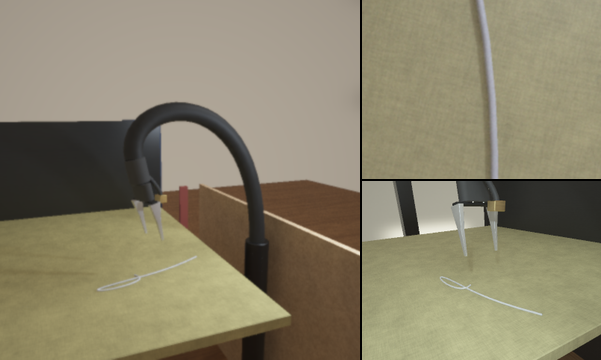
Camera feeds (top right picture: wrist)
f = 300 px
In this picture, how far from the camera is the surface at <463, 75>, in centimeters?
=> ~21.4cm.
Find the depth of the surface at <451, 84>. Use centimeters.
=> ~21.3cm.
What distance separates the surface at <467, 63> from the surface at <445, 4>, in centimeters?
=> ~4.4cm.
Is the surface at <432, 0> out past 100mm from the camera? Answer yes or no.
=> Yes.
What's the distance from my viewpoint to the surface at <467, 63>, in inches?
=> ~8.5in.
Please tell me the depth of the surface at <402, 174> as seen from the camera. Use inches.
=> ~8.2in.
